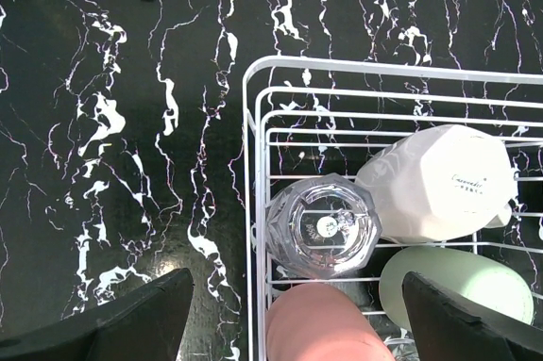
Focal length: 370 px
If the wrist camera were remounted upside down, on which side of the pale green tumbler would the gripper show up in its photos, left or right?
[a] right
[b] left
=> [a]
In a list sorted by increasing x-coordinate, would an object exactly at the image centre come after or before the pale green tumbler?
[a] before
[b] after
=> [a]
